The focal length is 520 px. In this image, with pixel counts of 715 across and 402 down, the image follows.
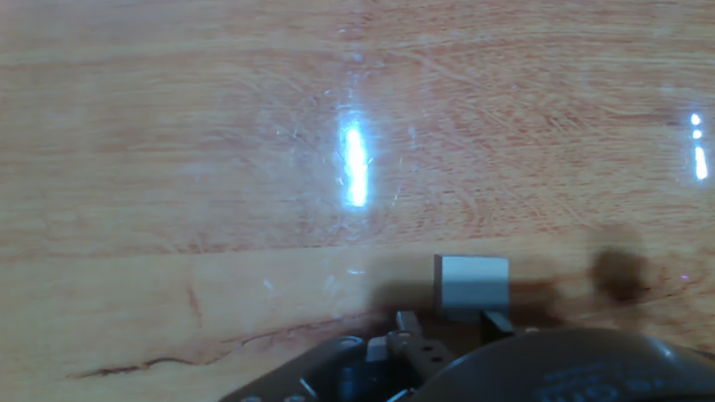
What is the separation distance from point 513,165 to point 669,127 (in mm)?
83

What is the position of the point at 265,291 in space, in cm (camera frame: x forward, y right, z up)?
(26.6, -4.7, -4.7)

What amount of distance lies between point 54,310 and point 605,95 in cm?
30.4

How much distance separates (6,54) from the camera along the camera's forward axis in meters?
0.273

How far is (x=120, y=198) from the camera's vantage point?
10.59 inches

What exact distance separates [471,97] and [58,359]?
250 mm

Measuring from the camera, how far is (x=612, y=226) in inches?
10.41

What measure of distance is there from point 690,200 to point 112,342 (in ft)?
0.999

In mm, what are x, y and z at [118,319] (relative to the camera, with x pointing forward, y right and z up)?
(266, -122, -60)

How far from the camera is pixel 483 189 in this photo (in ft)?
0.873

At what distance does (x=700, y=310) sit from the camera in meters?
0.262

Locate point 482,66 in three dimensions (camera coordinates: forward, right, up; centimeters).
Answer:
(26.8, 6.5, 7.0)

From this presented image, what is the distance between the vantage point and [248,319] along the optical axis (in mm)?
266

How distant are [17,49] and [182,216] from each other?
4.87 inches

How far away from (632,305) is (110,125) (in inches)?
11.17

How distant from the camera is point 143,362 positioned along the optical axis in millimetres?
265

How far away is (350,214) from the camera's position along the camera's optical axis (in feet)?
0.875

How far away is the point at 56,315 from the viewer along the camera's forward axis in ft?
0.875
